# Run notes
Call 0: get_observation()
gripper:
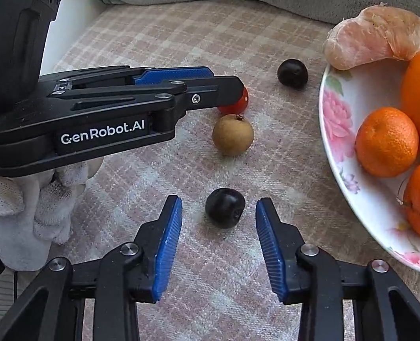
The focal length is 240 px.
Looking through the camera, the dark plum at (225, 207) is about five inches away.
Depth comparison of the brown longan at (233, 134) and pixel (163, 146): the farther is pixel (163, 146).
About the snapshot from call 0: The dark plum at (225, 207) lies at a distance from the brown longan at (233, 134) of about two inches.
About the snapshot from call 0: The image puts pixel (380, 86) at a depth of five inches.
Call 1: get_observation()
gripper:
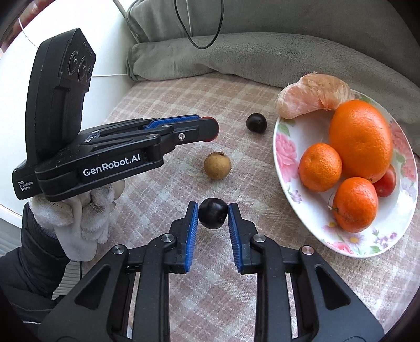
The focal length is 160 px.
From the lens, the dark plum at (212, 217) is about five inches away.
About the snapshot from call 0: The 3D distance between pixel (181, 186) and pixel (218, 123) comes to two inches.
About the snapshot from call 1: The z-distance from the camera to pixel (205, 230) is six inches.
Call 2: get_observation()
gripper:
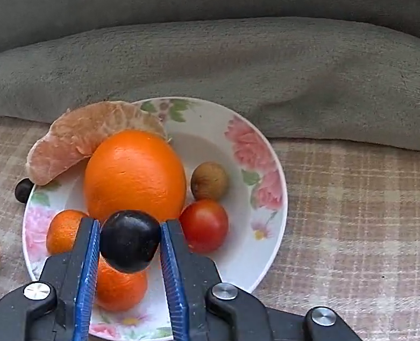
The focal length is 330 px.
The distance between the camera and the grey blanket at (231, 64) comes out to nine inches.
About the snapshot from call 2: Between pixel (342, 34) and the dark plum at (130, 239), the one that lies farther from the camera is pixel (342, 34).
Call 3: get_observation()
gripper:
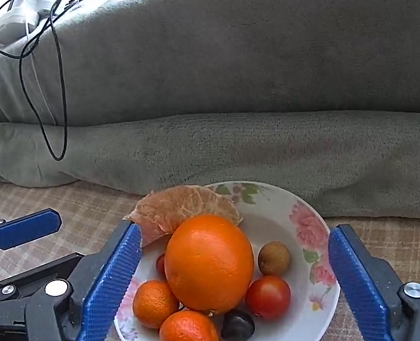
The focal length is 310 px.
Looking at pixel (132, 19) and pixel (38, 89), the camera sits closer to pixel (132, 19).
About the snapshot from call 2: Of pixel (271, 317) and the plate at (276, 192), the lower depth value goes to pixel (271, 317).
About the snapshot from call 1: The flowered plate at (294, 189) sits four inches from the camera.
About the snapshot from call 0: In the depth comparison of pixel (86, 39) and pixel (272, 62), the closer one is pixel (272, 62).
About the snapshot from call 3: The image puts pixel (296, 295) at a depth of eight inches.
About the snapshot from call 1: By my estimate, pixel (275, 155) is five inches from the camera.
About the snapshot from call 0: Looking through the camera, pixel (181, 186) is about seven inches away.
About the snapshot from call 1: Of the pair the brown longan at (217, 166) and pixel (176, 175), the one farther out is pixel (176, 175).
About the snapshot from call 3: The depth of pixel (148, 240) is ten inches.
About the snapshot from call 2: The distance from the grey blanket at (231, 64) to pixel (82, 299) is eight inches.
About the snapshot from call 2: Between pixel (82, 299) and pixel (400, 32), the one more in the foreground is pixel (82, 299).
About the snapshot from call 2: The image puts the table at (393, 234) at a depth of eight inches.
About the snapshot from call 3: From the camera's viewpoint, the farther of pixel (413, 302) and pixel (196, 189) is pixel (196, 189).
